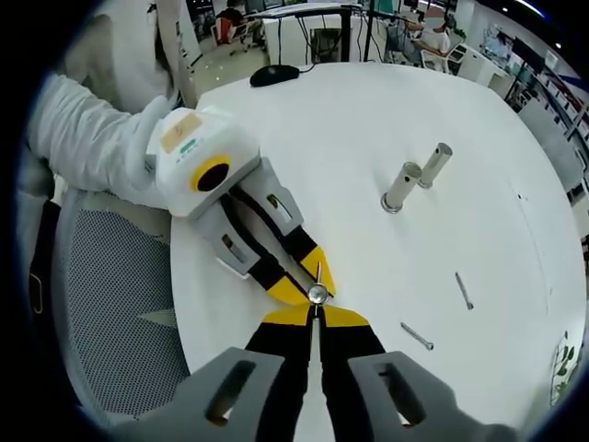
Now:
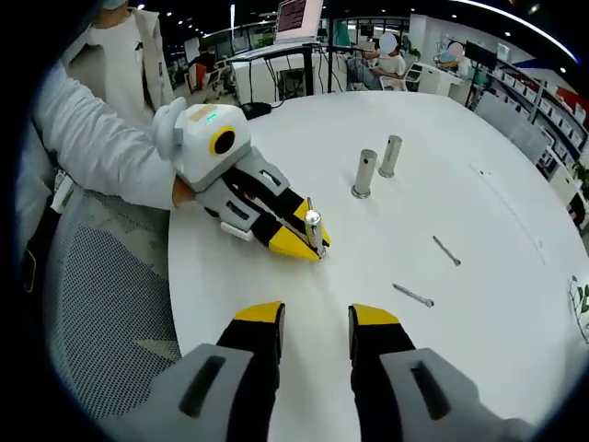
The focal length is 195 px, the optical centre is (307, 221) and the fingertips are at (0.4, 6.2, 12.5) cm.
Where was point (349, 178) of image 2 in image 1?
[382, 183]
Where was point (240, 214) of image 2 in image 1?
[237, 253]
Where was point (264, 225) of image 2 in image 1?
[264, 269]
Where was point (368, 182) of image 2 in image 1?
[403, 198]
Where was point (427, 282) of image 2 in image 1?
[435, 323]
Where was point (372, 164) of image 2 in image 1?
[413, 182]
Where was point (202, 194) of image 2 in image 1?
[194, 221]
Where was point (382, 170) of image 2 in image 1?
[421, 180]
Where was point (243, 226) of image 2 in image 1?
[240, 269]
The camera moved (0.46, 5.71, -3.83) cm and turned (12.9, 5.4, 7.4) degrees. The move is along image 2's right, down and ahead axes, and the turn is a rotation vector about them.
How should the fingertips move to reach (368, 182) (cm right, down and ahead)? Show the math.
In image 1: (403, 198)
Lens distortion: small
With the camera's turn undone = (403, 198) rotated by (-12.9, -5.4, -7.4) degrees = (380, 232)
Disparity in y = 232 - 182 = 50 px
Pixels from centre = 232 - 221 = 11 px
Depth = (focal length · move down - pixels from centre · move ahead) / disparity = (195 · 5.71 - 11 · (-3.83)) / 50 = (1113.45 - (-42.13)) / 50 = 1155.58 / 50 = 23.1 cm
Right of the camera ≈ 7.5 cm
Down from the camera ≈ -4.8 cm
Offset = (right, down, depth) - fingertips = (7.5, -4.8, 23.1) - (0.4, 6.2, 12.5) = (7.1, -11.0, 10.6) cm
Between the fingers? no
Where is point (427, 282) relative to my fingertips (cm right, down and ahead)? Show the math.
In image 1: (435, 323)
Lens distortion: too large to triangulate
Depth ≈ 17.6 cm
Right of the camera ≈ 13.1 cm
Down from the camera ≈ 6.7 cm
Offset = (right, down, depth) - fingertips = (13.1, 6.7, 17.6) - (0.4, 6.2, 12.5) = (12.7, 0.5, 5.1) cm
Between the fingers? no
